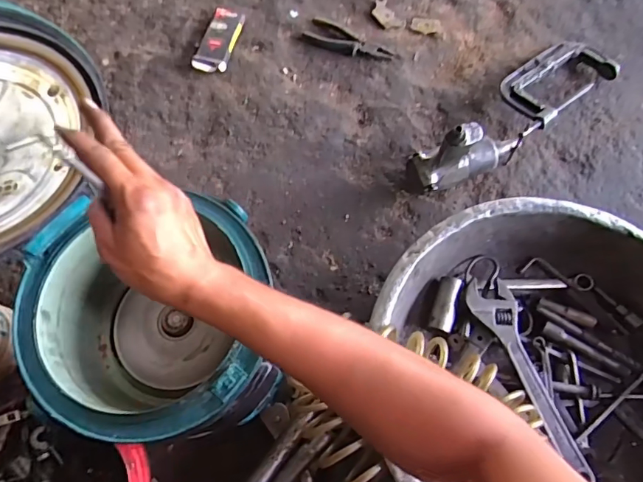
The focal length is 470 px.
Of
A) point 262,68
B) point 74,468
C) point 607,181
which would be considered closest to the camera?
point 74,468

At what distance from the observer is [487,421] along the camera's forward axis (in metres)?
0.33

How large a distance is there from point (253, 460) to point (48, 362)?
0.29 m

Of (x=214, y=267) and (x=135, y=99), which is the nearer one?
(x=214, y=267)

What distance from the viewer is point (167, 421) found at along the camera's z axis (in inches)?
17.83

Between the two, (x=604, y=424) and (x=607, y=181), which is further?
(x=607, y=181)

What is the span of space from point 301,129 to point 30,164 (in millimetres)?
462

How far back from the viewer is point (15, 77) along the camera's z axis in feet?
1.22

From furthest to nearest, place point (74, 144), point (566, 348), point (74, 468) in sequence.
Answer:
point (566, 348)
point (74, 468)
point (74, 144)

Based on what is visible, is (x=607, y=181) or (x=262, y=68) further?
(x=262, y=68)

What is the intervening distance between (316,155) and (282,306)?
0.46 meters

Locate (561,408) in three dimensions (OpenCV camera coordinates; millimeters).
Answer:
(326, 228, 632)

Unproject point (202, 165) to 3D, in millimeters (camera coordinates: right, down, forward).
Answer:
(-202, -128, 791)

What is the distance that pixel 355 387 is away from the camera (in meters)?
0.36

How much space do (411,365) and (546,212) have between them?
398 millimetres

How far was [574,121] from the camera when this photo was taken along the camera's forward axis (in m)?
0.82

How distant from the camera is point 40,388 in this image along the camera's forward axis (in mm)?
465

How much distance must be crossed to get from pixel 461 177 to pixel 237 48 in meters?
0.48

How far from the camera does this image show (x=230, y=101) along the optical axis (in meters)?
0.84

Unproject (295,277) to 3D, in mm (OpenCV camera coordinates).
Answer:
(-41, 57, 722)

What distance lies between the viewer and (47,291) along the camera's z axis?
1.685 ft

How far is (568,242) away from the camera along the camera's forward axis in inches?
27.15

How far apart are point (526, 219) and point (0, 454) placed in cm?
76.0
